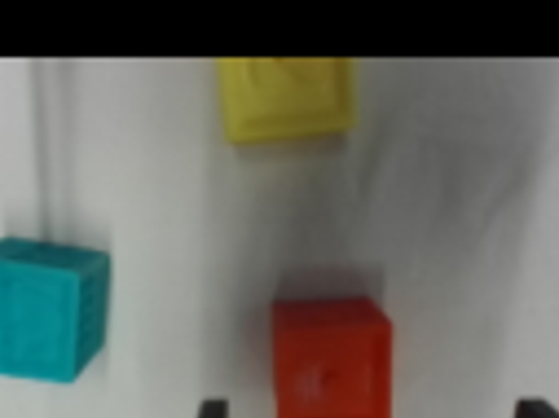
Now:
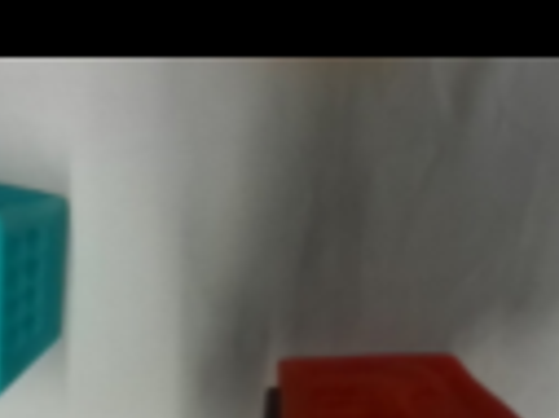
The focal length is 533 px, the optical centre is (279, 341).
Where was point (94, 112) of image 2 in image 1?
[128, 199]
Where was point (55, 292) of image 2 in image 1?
[102, 315]
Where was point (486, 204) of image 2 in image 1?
[387, 252]
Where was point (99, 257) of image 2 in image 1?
[131, 291]
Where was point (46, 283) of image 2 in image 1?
[98, 310]
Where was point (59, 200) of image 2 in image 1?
[105, 255]
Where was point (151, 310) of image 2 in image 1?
[166, 325]
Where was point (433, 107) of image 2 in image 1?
[347, 192]
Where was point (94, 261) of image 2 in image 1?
[128, 294]
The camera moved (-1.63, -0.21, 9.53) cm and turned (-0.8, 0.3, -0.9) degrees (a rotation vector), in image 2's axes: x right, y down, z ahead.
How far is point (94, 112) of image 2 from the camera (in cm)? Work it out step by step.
In image 1: (128, 199)
Lens distortion: small
Corrected for the turn = (128, 199) rotated by (0.8, -0.3, 0.9) degrees = (127, 188)
Shift in y = 188 - 112 = 76 px
Pixels from centre = 188 - 341 = -153 px
Depth = (focal length * move down - pixels from centre * move ahead) / shift = (533 * (-0.21) - (-153) * 9.53) / 76 = (-111.93 - (-1458.09)) / 76 = 1346.16 / 76 = 17.7 cm
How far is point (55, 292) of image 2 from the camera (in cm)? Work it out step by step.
In image 1: (102, 315)
Lens distortion: small
Corrected for the turn = (102, 315) rotated by (0.8, -0.3, 0.9) degrees = (99, 305)
Shift in x = 99 - 55 = 44 px
Pixels from centre = 99 - 279 = -180 px
Depth = (focal length * move right - pixels from centre * move ahead) / shift = (533 * (-1.63) - (-180) * 9.53) / 44 = (-868.79 - (-1715.4)) / 44 = 846.61 / 44 = 19.2 cm
